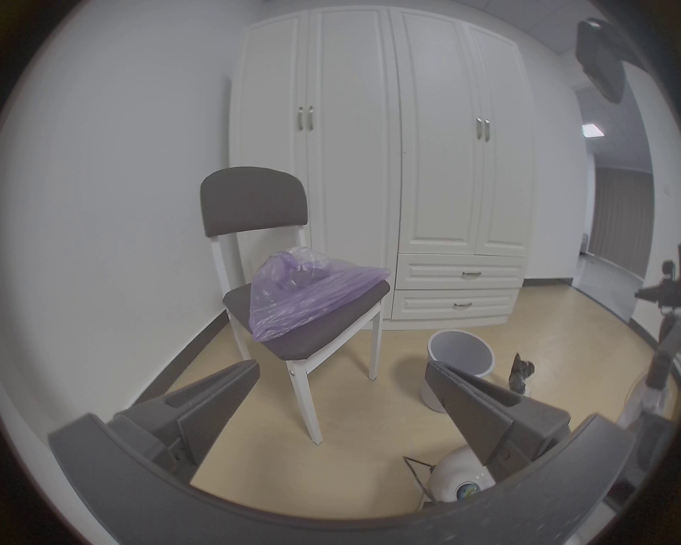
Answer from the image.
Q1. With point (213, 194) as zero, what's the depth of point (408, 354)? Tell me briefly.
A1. Along the optical axis, point (408, 354) is offset behind point (213, 194) by 0.379 metres.

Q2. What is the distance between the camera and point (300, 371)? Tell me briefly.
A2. The distance from the camera to point (300, 371) is 0.318 metres.

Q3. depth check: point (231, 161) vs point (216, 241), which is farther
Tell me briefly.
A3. Ranking point (231, 161) and point (216, 241) by depth, the farther comes out as point (231, 161).

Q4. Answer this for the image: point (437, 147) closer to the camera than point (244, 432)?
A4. no

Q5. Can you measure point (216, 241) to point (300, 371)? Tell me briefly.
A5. The straight-line distance between point (216, 241) and point (300, 371) is 0.437 metres.

